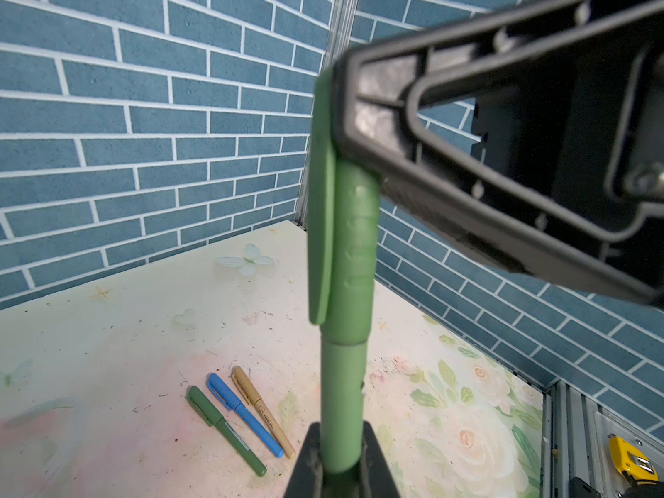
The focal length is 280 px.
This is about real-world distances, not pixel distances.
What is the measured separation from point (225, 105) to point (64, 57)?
0.206m

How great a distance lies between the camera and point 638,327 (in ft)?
1.513

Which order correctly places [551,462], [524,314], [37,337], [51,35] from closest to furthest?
[51,35] → [37,337] → [551,462] → [524,314]

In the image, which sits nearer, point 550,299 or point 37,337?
point 37,337

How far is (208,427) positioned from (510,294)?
0.583 metres

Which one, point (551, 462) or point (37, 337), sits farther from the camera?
point (551, 462)

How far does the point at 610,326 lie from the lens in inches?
18.98

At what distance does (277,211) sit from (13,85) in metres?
0.475

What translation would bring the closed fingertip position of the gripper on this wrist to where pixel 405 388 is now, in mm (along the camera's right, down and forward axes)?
(120, 161, 355)

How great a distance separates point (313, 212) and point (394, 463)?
40.4cm

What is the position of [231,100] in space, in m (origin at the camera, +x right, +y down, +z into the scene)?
(-0.175, -0.241, 0.509)

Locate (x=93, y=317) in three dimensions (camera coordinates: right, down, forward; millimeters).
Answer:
(-344, 93, 407)

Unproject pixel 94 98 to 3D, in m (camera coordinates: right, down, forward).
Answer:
(-0.297, -0.175, 0.370)

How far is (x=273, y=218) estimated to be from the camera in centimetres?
74.7

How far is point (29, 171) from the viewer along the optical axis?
13.89 inches

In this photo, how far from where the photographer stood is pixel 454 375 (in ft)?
1.629

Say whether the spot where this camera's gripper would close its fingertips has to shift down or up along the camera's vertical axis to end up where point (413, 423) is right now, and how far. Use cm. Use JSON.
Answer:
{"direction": "down", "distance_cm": 18.9}

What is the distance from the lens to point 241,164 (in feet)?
1.930

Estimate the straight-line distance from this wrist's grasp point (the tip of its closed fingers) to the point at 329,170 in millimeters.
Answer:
78

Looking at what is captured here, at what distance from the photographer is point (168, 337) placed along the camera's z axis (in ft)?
1.351

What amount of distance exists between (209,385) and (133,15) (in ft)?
1.450

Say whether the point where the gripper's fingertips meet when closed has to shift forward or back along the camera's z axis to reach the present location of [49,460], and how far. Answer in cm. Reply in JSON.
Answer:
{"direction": "forward", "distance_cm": 18.1}

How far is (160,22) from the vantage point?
0.387 meters

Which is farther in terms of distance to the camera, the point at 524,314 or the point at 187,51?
the point at 524,314

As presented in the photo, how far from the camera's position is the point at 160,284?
0.486 meters

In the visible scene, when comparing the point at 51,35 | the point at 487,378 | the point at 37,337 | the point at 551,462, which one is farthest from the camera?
the point at 487,378

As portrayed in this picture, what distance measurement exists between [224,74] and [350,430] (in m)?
0.545
